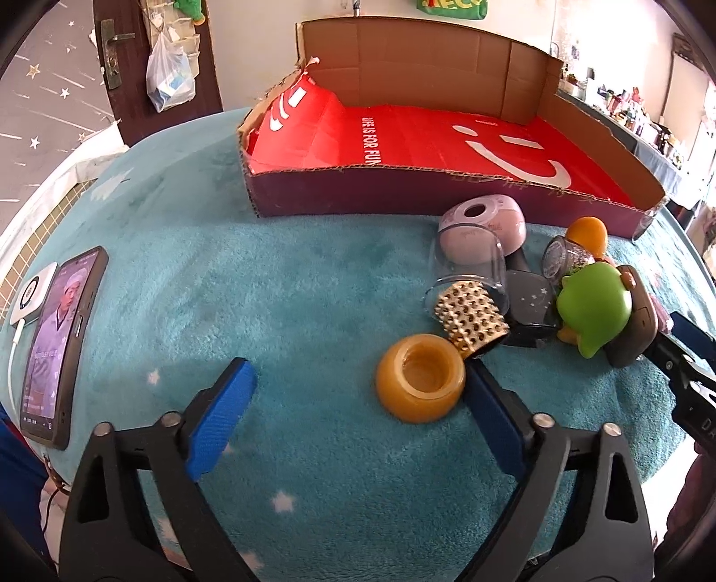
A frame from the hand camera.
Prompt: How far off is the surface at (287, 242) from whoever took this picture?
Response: 16.2cm from the camera.

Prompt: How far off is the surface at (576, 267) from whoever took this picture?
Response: 12.4cm from the camera.

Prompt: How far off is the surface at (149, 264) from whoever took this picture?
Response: 15.5cm from the camera.

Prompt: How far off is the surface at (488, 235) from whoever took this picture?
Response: 12.4cm from the camera.

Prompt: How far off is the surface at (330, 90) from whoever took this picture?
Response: 30.7cm from the camera.

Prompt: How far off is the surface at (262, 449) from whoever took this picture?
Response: 9.2cm from the camera.

